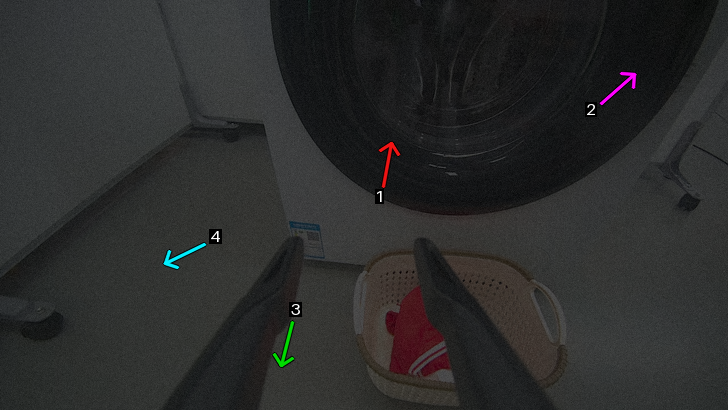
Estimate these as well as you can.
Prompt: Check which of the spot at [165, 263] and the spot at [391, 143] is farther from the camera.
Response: spot at [165, 263]

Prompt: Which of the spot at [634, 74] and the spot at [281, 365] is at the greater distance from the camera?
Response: spot at [281, 365]

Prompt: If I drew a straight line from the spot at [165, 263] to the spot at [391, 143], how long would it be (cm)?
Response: 57.9

